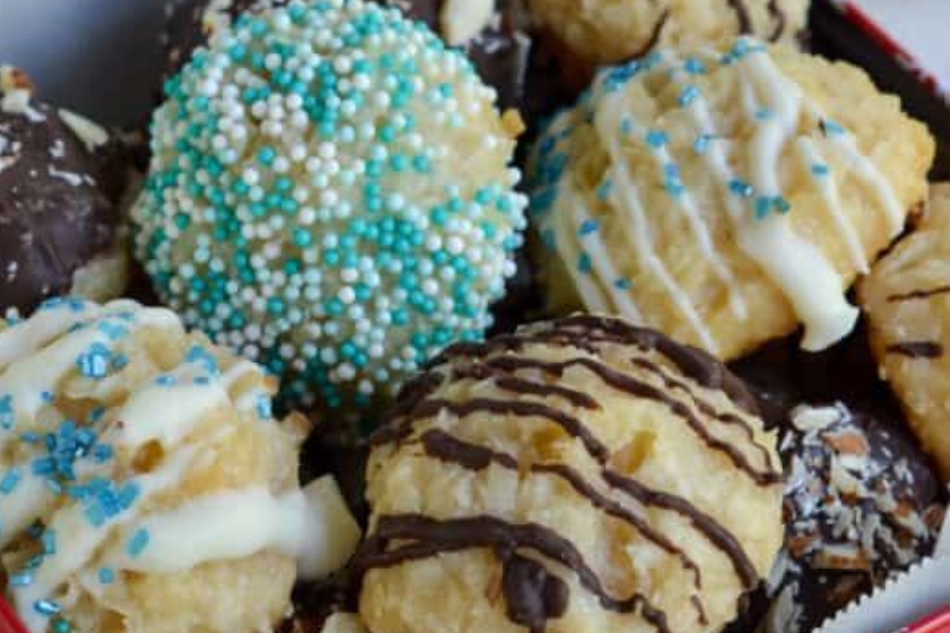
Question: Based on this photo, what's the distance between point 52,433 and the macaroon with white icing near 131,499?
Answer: around 1.4 centimetres

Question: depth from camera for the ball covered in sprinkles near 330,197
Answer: around 35.5 centimetres

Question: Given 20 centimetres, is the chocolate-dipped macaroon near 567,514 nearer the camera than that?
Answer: no

